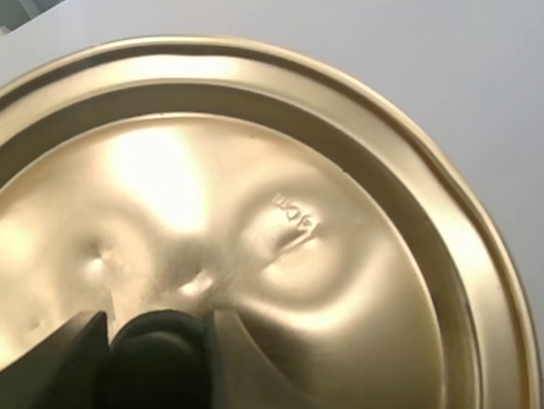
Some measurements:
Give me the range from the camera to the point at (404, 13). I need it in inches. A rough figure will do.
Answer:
about 15in
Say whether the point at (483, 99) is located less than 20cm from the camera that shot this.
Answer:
no
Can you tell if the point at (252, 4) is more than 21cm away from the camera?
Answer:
yes
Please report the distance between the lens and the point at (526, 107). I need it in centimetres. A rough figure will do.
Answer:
about 41cm
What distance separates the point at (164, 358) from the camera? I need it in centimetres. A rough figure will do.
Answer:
about 12cm
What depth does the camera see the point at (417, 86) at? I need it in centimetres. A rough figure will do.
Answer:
about 39cm
